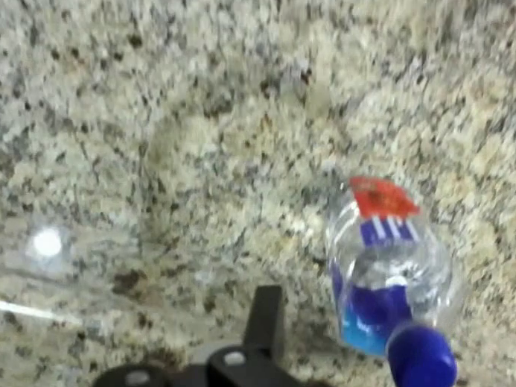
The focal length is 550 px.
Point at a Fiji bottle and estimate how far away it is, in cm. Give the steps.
Location: (389, 283)
Endpoints: (333, 295), (452, 282)
Size in the image = √((452 − 333)² + (295 − 282)²) = 120 px
Physical size ≈ 6.8 cm
Distance = focal length × physical size / size in the image = 550 × 6.8 / 120 = 31.2 cm
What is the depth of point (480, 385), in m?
0.366
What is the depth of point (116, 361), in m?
0.307
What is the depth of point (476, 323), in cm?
46.0
